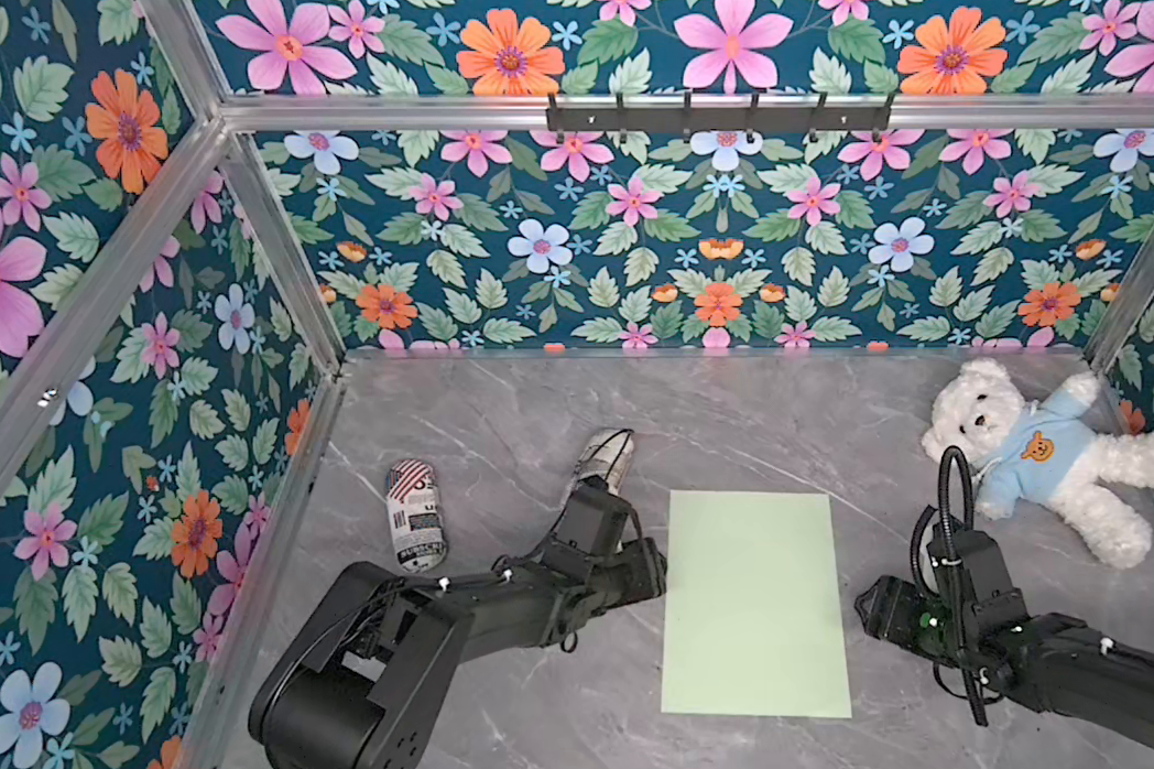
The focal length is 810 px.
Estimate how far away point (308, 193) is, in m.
1.052
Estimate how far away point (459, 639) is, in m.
0.510
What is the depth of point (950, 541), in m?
0.771
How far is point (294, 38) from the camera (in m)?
0.894
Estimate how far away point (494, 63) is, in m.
0.918
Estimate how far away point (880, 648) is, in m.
0.932
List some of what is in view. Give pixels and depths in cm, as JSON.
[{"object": "striped drink can", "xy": [420, 535], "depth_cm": 99.0}, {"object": "black hook rail", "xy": [823, 119], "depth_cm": 93.1}, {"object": "white teddy bear blue hoodie", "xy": [1016, 446], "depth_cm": 102.9}]
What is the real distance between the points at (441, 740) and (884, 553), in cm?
56.3
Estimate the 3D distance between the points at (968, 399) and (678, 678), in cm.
51.6
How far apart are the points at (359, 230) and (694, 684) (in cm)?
73.9
